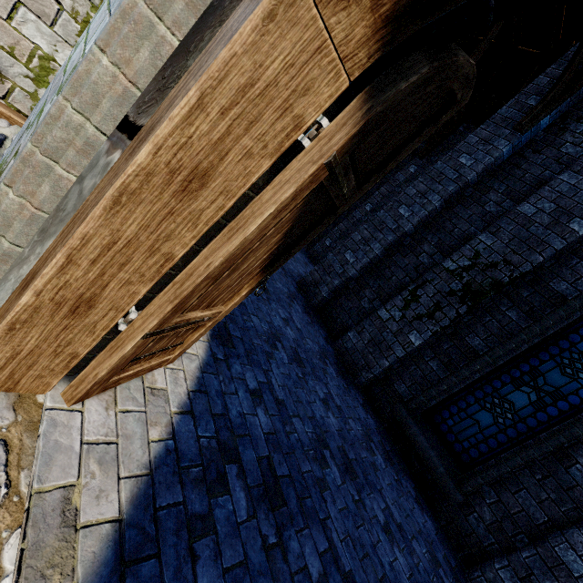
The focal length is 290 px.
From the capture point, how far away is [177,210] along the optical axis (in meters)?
1.10

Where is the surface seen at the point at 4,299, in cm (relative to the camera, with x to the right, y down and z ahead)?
(-126, 3, 128)

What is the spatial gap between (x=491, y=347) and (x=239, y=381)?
4.29m

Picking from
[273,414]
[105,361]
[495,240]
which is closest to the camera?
[105,361]

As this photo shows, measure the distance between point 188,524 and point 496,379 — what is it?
17.4ft

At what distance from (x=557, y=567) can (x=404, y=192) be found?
6.25 metres

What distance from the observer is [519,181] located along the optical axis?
5.46 m

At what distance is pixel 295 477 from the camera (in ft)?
8.53

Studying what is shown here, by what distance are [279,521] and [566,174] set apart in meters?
6.47

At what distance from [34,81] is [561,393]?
7529mm

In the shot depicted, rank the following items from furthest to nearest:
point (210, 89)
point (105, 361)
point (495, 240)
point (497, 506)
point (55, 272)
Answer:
point (495, 240) → point (497, 506) → point (105, 361) → point (55, 272) → point (210, 89)

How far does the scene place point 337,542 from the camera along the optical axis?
8.13 ft

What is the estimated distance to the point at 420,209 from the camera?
6086 millimetres

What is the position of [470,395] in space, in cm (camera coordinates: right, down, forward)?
(314, 183, 512)

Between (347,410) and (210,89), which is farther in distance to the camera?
(347,410)

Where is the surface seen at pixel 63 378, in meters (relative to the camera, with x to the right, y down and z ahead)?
(-1.29, 0.49, 1.64)

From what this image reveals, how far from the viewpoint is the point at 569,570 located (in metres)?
3.42

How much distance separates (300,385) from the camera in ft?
12.6

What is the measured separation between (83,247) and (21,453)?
1.04 m

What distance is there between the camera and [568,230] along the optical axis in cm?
454

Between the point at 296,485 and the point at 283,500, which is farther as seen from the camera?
the point at 296,485

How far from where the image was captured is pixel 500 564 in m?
3.76

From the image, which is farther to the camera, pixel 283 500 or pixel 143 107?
pixel 283 500
